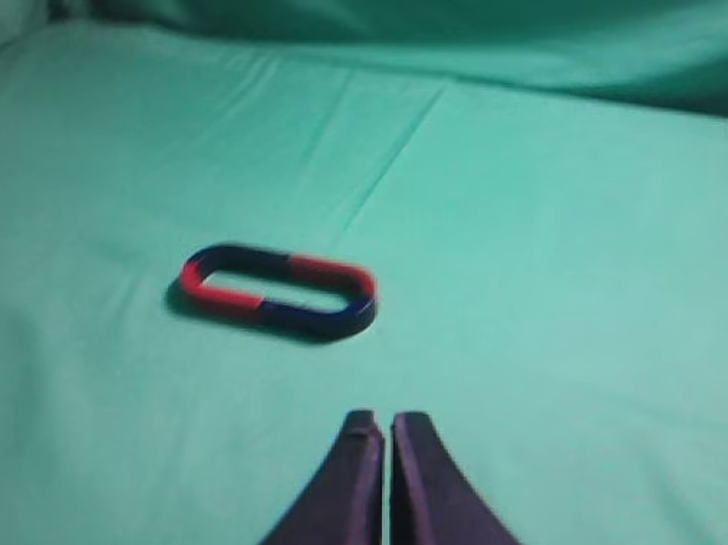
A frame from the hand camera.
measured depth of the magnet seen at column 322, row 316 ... 50.8 centimeters.
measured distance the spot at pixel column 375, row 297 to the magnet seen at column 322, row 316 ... 4.1 centimeters.
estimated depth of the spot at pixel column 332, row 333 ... 50.9 centimeters.
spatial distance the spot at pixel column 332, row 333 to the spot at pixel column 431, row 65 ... 36.1 centimeters.
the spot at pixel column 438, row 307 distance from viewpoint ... 52.2 centimeters.
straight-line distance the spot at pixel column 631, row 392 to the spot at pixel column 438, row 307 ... 14.5 centimeters.
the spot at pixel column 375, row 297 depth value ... 51.7 centimeters.
